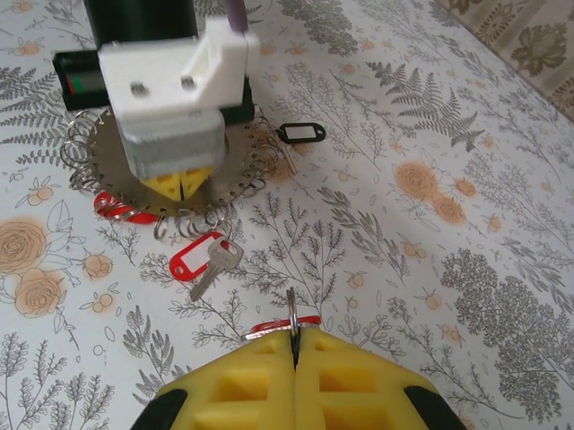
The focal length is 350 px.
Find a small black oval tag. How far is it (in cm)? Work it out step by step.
Position in the image: (293, 133)
Edges: (278, 133), (325, 133)
Apparent size = 325 - 278 = 47 px
True size ~ 4.7 cm
Distance = focal length * true size / apparent size = 350 * 4.7 / 47 = 35.0 cm
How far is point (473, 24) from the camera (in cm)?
52.4
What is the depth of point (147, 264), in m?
0.255
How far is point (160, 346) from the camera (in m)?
0.234
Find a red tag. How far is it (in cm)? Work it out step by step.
Position in the image: (188, 263)
Edges: (189, 244), (205, 267)
Apparent size = sqrt((205 - 189)**2 + (267 - 244)**2) = 28 px
True size ~ 2.1 cm
Distance = focal length * true size / apparent size = 350 * 2.1 / 28 = 26.2 cm
